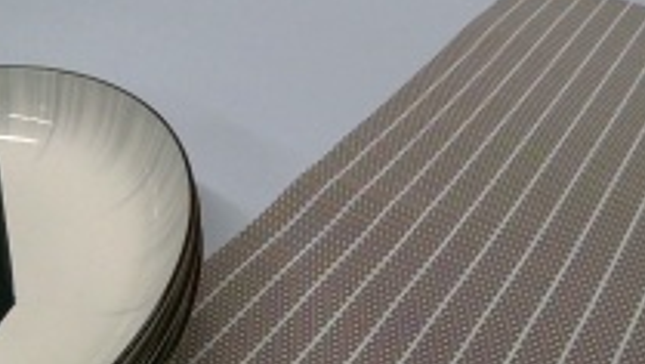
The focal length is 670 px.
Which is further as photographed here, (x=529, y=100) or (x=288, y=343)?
(x=529, y=100)

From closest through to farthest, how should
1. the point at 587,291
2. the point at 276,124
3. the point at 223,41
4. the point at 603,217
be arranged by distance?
the point at 587,291, the point at 603,217, the point at 276,124, the point at 223,41

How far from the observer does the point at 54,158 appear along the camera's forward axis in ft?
0.803

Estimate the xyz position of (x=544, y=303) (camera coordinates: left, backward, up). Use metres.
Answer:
(-0.071, -0.225, -0.039)

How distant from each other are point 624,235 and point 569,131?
0.201 ft

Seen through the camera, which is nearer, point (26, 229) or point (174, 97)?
point (26, 229)

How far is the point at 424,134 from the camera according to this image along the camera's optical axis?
292 mm

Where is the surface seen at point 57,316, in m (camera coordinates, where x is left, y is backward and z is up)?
(0.081, -0.201, -0.041)

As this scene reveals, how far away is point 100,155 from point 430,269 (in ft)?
0.405

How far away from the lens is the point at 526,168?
0.276 meters

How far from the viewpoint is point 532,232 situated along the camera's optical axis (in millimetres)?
248

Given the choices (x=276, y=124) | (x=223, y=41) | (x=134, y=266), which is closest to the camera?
(x=134, y=266)

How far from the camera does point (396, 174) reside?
0.273 m

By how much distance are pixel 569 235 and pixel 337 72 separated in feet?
0.448

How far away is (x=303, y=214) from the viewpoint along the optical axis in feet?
0.840

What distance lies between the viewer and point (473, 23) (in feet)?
1.207

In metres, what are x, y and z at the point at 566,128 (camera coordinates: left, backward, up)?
(-0.104, -0.295, 0.024)

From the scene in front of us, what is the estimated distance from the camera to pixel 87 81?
0.782ft

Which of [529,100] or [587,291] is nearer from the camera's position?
[587,291]

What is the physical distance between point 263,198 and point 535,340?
0.359ft

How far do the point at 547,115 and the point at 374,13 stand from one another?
12.0cm

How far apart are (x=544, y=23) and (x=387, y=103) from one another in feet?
0.385

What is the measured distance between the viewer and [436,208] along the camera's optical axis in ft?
0.848
